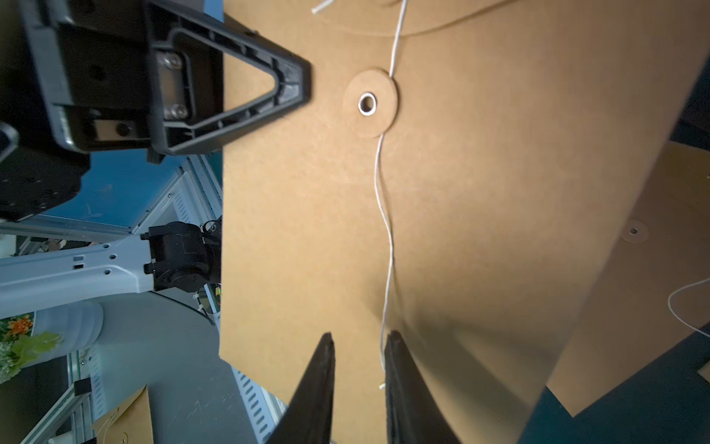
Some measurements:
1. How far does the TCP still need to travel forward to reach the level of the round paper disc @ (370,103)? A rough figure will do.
Roughly 0.04 m.
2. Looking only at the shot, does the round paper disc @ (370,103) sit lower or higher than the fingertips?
Higher.
